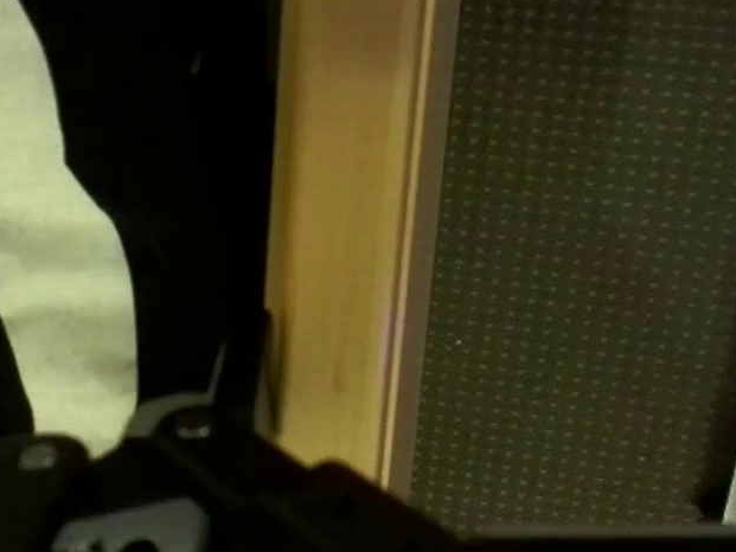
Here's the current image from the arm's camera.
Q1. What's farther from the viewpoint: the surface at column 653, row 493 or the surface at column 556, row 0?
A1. surface at column 653, row 493

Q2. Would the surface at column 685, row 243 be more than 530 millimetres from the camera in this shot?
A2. Yes.

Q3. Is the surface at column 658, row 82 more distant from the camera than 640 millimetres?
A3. Yes.

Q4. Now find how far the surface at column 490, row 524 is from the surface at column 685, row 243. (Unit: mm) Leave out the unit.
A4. 490

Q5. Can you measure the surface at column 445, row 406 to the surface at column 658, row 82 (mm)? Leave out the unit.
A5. 522

